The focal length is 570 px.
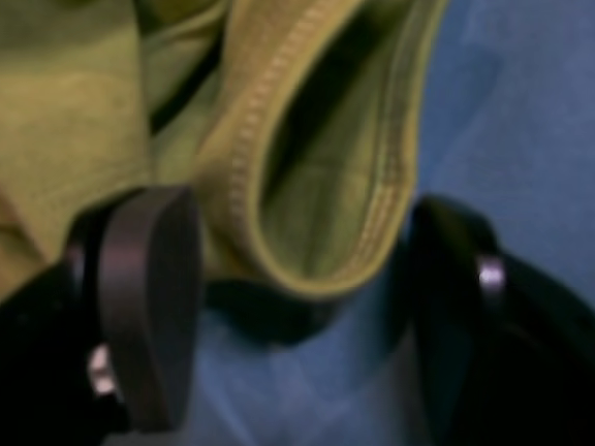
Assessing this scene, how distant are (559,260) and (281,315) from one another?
2.43 inches

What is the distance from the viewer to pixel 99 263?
83 millimetres

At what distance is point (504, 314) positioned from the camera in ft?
0.255

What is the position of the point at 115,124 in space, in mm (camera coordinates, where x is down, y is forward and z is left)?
(-21, 122, 39)

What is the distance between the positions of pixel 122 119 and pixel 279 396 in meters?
0.072

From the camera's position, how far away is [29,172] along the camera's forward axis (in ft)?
0.375

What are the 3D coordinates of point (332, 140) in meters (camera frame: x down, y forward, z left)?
(-0.015, 0.109, -0.007)

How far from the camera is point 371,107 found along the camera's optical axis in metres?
0.105

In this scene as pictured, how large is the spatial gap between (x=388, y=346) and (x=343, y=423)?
2.0 centimetres

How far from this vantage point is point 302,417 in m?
0.128

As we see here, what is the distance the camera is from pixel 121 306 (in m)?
0.081

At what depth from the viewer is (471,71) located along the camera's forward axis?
0.119 meters

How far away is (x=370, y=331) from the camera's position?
0.123 m

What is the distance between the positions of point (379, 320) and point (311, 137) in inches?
1.65

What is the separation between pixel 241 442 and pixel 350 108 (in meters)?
0.083

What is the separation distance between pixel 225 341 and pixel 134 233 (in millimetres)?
63

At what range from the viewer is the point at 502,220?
11.2cm

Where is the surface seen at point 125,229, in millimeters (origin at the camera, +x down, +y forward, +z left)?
(1, 85, 26)
